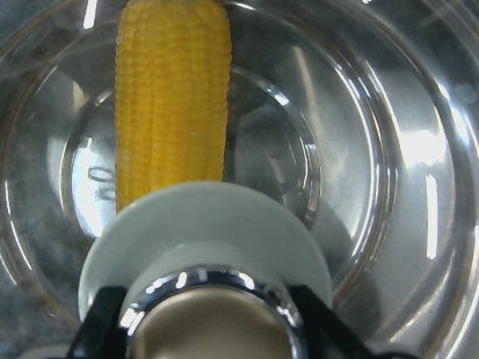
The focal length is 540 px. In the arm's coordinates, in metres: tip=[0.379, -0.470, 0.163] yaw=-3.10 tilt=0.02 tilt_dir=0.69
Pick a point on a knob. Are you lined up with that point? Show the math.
Knob: pixel (209, 337)
Where the gripper would land: (203, 312)
Gap right in the picture ≈ 0.000 m
Gap up in the picture ≈ 0.008 m (as if seen from straight overhead; perspective puts the point's pixel below the landing spot)
Picture right, in the arm's axes = (cos(yaw), sin(yaw)) = (cos(-3.10), sin(-3.10)) = (-0.999, -0.042)
Picture up, in the arm's axes = (-sin(yaw), cos(yaw)) = (0.042, -0.999)
Move = gap right × picture right + gap up × picture up = 0.000 × (-0.999, -0.042) + 0.008 × (0.042, -0.999) = (0.000, -0.008) m
Target = tip + move = (0.379, -0.470) + (0.000, -0.008) = (0.379, -0.478) m
Distance to move = √(0.000² + (-0.008)²) = 0.008 m
Lined up (within 0.02 m)? 0.008 < 0.02, so yes
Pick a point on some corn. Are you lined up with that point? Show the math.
Corn: pixel (172, 103)
Where the gripper would land: (203, 312)
Gap right in the picture ≈ -0.008 m
Gap up in the picture ≈ 0.056 m
Picture right, in the arm's axes = (cos(yaw), sin(yaw)) = (cos(-3.10), sin(-3.10)) = (-0.999, -0.042)
Picture up, in the arm's axes = (-sin(yaw), cos(yaw)) = (0.042, -0.999)
Move = gap right × picture right + gap up × picture up = -0.008 × (-0.999, -0.042) + 0.056 × (0.042, -0.999) = (0.010, -0.056) m
Target = tip + move = (0.379, -0.470) + (0.010, -0.056) = (0.389, -0.526) m
Distance to move = √(0.010² + (-0.056)²) = 0.057 m
Lined up (within 0.02 m)? 0.057 ≥ 0.02, so no
